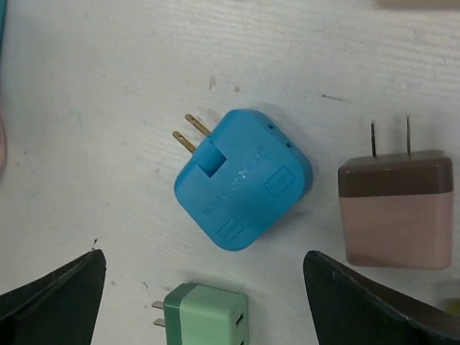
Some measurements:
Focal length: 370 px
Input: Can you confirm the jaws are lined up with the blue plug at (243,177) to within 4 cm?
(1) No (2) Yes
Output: 2
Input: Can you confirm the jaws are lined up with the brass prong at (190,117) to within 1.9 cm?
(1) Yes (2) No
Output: 1
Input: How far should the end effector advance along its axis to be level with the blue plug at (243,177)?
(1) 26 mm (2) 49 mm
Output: 2
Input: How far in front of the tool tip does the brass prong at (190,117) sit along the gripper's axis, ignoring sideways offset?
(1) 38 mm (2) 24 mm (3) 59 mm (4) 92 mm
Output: 4
